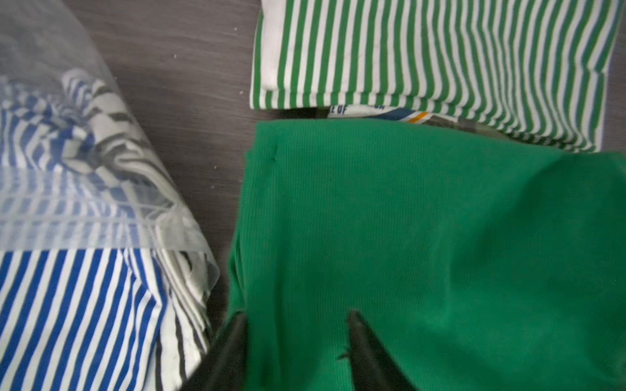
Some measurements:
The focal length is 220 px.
You point straight at the green-striped garment near (505, 64) after moving 14.0 cm right and 9.7 cm up.
In the pointing direction, the distance still to close between the jaws and the green-striped garment near (505, 64) is 11.6 cm.
